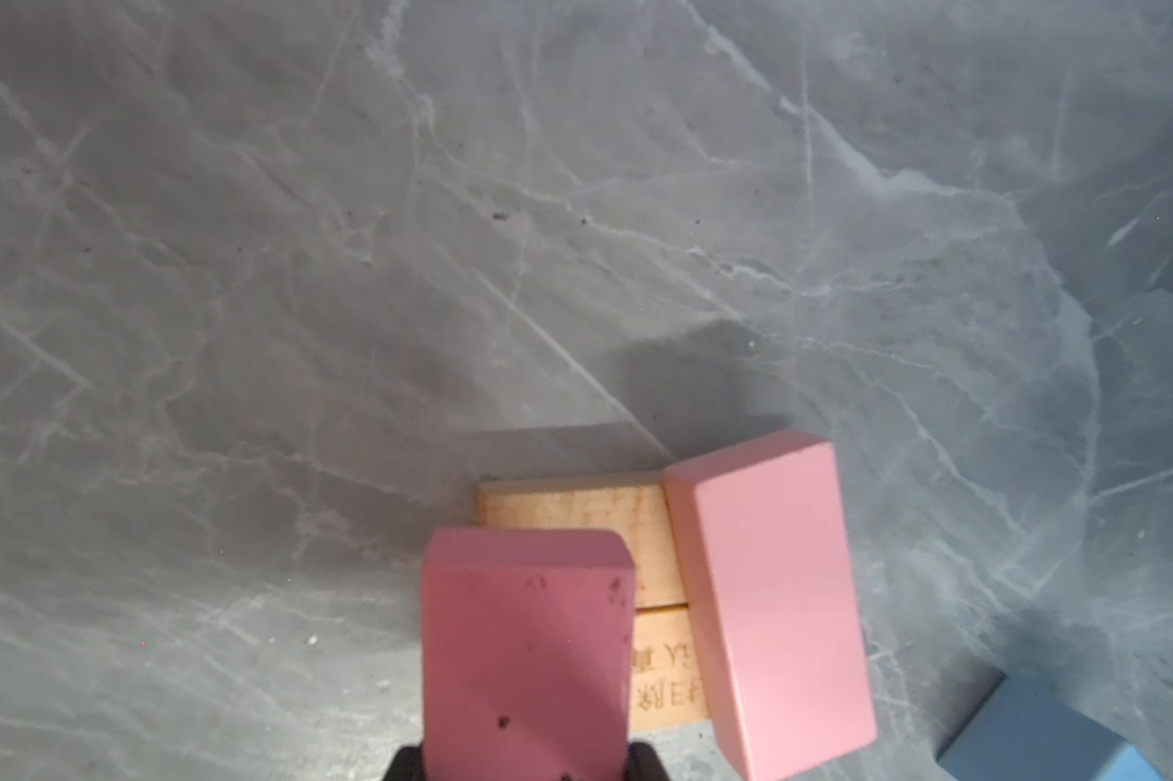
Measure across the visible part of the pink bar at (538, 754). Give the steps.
Actual size ≈ 2.7 cm
Opposite edges: (424, 753), (624, 756)
Size in pixels = √((624 − 424)² + (756 − 753)²) = 200 px
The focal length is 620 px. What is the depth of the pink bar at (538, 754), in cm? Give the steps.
Depth = focal length × actual size / size in pixels = 620 × 2.7 / 200 = 8.4 cm
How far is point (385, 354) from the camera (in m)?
0.13
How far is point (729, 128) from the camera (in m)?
0.14
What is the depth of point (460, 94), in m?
0.13
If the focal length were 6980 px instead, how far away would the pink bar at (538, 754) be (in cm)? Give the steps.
Depth = focal length × actual size / size in pixels = 6980 × 2.7 / 200 = 94.2 cm
